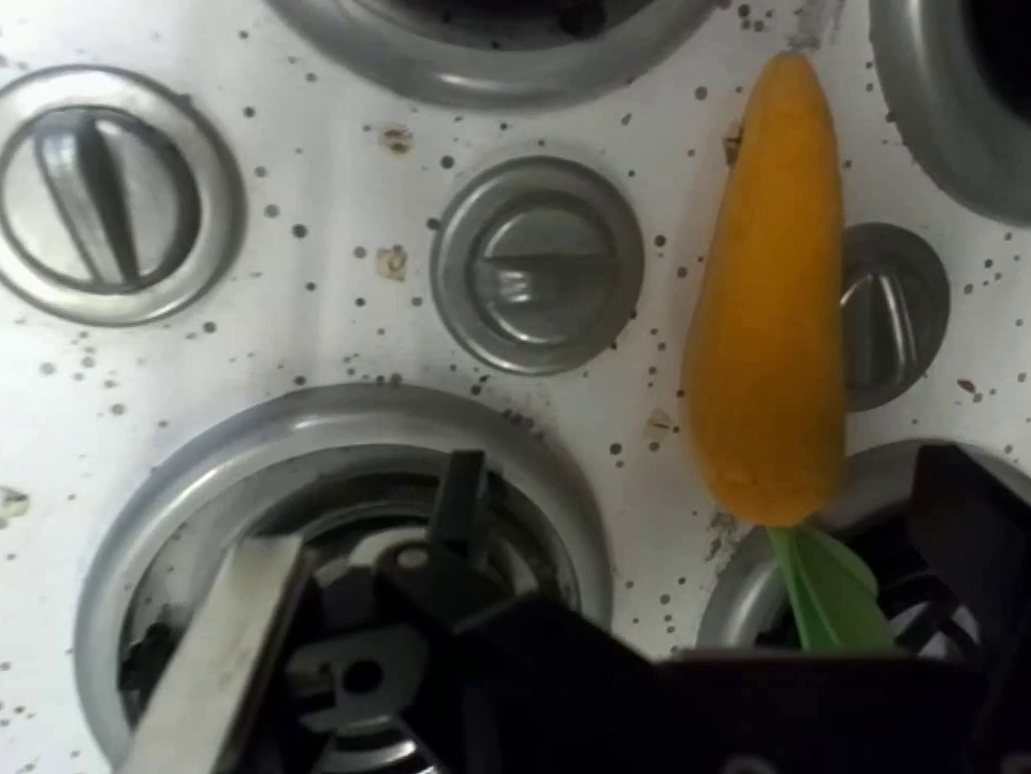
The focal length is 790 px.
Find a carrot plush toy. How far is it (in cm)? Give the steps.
Position in the image: (774, 301)
Edges: (684, 368), (842, 351)
Apparent size = sqrt((842 - 684)^2 + (368 - 351)^2) = 159 px
Real size ≈ 4.2 cm
Depth = focal length * real size / apparent size = 790 * 4.2 / 159 = 20.9 cm
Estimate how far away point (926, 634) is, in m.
0.246
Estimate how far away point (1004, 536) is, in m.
0.124
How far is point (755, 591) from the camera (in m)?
0.245
